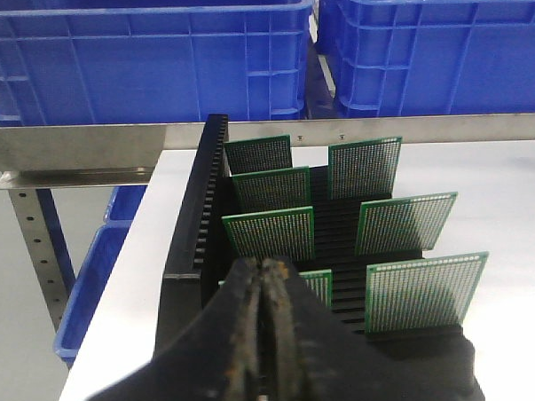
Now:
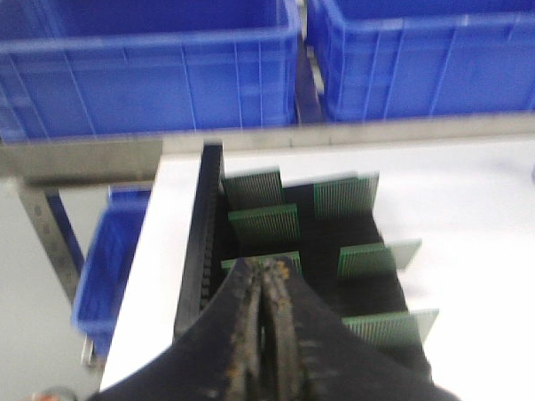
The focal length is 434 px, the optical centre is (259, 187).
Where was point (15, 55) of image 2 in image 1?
[16, 27]
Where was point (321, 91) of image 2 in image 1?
[332, 92]
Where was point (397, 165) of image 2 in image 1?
[416, 157]
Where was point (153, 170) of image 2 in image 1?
[153, 166]
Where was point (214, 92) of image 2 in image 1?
[221, 76]
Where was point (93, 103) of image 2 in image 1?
[94, 85]
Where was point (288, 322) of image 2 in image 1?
on the gripper
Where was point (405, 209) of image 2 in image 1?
hidden
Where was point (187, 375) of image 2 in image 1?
on the gripper
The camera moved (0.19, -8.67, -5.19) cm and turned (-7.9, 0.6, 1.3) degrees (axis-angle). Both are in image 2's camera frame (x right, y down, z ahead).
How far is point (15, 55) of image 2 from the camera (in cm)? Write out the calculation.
In image 1: (16, 27)
Lens distortion: small
Without the rotation = (16, 27) rotated by (7.9, -0.6, -1.3) degrees = (-10, -40)
Shift in y = -40 - 55 = -95 px
Pixels from centre = -40 - 187 = -227 px
Depth = (focal length × move down - pixels from centre × move ahead) / shift = (434 × (-8.67) - (-227) × (-5.19)) / (-95) = (-3762.78 - 1178.13) / (-95) = -4940.91 / (-95) = 52.0 cm
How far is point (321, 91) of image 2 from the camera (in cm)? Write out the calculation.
In image 1: (332, 92)
Lens distortion: small
Without the rotation = (332, 92) rotated by (7.9, -0.6, -1.3) degrees = (327, 25)
Shift in y = 25 - 91 = -66 px
Pixels from centre = 25 - 187 = -162 px
Depth = (focal length × move down - pixels from centre × move ahead) / shift = (434 × (-8.67) - (-162) × (-5.19)) / (-66) = (-3762.78 - 840.78) / (-66) = -4603.56 / (-66) = 69.8 cm
